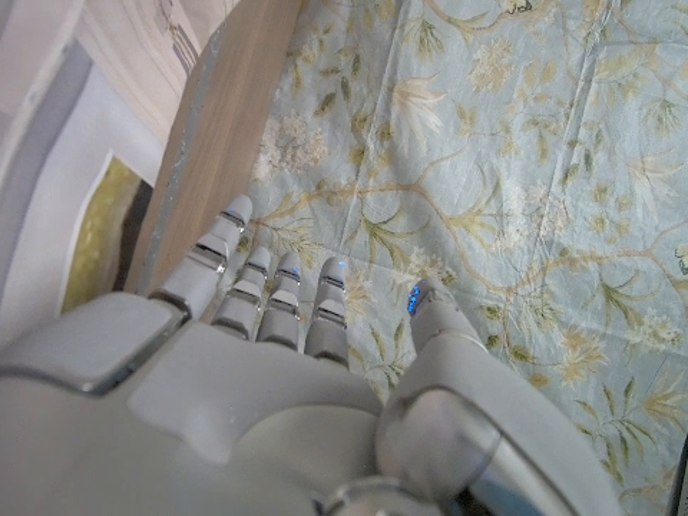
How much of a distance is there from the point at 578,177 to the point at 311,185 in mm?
463

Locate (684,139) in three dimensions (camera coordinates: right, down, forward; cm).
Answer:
(58.2, -18.7, 63.2)

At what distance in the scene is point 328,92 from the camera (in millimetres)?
537

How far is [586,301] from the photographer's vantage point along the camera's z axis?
2.014ft

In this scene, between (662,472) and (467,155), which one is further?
(662,472)

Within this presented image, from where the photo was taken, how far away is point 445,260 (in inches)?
22.05

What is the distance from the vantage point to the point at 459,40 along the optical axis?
1.828ft

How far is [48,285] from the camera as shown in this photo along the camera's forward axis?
11.6 cm

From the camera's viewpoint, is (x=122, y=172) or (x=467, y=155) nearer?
(x=122, y=172)

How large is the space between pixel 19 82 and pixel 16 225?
4.3cm

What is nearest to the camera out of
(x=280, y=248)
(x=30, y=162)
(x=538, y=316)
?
(x=30, y=162)

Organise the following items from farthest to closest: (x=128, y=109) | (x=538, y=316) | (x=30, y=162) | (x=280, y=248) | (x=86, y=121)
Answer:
(x=538, y=316), (x=280, y=248), (x=128, y=109), (x=86, y=121), (x=30, y=162)

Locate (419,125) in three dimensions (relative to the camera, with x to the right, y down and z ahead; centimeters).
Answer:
(11.8, -19.9, 54.4)

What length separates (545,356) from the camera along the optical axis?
0.596 m

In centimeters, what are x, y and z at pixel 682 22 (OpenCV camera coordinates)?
(56.7, -36.7, 62.5)

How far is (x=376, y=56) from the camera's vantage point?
0.536m

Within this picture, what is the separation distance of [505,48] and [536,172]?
0.653ft

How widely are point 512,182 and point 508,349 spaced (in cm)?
26.4

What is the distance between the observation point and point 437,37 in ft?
1.796

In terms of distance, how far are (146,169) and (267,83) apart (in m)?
0.338

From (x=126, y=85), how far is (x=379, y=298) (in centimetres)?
46.3

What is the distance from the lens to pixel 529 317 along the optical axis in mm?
590
